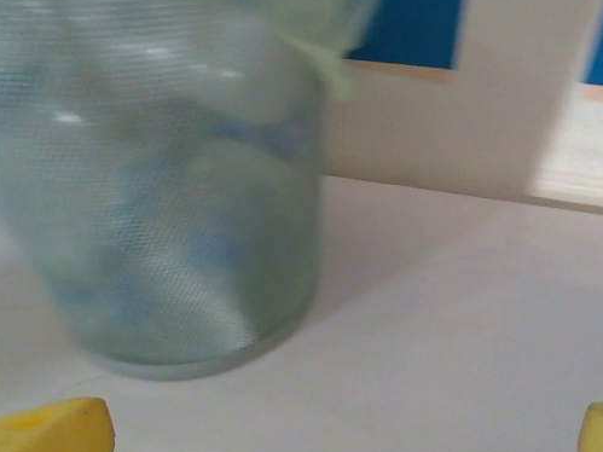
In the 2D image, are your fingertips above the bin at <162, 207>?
Nope.
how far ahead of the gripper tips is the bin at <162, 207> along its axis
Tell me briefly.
Looking down the gripper's axis, the fingertips are behind the bin at <162, 207> by 18.7 cm.
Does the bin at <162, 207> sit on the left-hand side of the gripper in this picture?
Yep.
